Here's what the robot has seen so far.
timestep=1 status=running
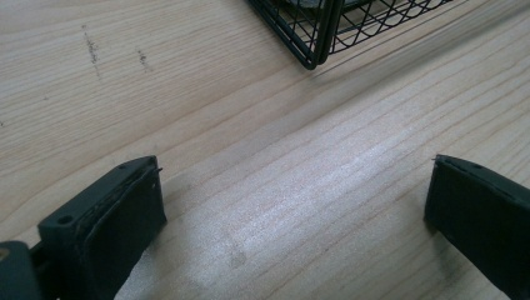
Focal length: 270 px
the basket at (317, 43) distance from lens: 4in
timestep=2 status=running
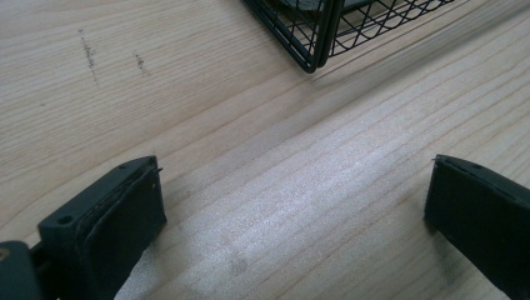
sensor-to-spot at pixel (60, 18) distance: 6in
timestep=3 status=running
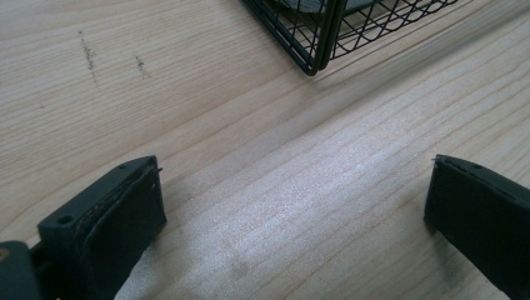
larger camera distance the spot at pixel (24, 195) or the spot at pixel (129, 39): The spot at pixel (129, 39)
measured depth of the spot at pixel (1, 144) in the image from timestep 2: 4in
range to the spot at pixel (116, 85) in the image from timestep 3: 5in
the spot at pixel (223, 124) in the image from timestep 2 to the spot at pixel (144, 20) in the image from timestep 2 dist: 3in
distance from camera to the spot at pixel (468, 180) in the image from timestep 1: 3in
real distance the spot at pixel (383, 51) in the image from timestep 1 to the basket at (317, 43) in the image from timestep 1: 2in
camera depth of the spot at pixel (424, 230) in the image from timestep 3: 4in
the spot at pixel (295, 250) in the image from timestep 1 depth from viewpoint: 4in
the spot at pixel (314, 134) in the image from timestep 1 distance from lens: 4in
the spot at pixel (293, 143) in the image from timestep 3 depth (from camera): 4in
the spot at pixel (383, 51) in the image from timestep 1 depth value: 5in
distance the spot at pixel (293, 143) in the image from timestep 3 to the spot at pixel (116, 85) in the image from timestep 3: 3in
